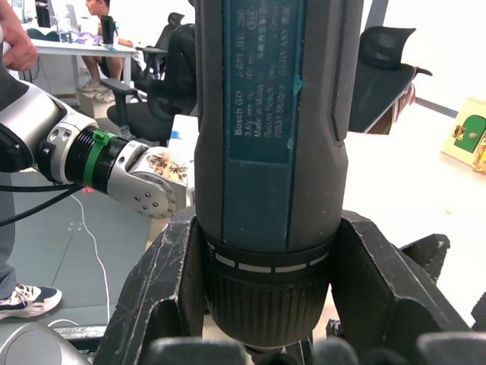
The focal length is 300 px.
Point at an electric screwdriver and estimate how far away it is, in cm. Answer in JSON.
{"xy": [276, 90], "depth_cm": 6.0}
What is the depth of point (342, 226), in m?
0.079
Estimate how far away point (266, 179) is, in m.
0.064
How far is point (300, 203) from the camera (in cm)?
6.6
